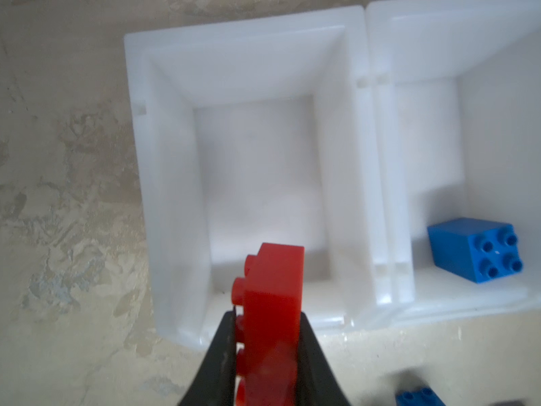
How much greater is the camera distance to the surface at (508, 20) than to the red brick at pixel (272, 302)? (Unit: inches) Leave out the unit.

1.9

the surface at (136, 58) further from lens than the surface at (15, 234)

No

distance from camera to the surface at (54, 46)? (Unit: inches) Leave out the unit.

7.2

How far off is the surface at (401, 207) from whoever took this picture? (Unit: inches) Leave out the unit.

4.3

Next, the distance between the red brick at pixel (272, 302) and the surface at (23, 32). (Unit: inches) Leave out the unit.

11.1

